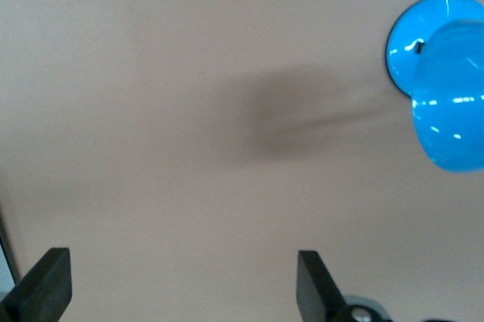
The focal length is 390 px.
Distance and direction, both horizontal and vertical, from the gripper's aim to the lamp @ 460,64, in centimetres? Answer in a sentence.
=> Lining the jaws up with the lamp @ 460,64 requires a translation of 19.4 cm to the right and 8.5 cm up.
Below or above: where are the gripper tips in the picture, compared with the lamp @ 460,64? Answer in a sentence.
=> The gripper tips appear below the lamp @ 460,64 in the picture.
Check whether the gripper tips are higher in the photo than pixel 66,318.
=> Yes.
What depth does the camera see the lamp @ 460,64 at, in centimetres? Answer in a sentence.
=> The camera sees the lamp @ 460,64 at a depth of 28.2 cm.
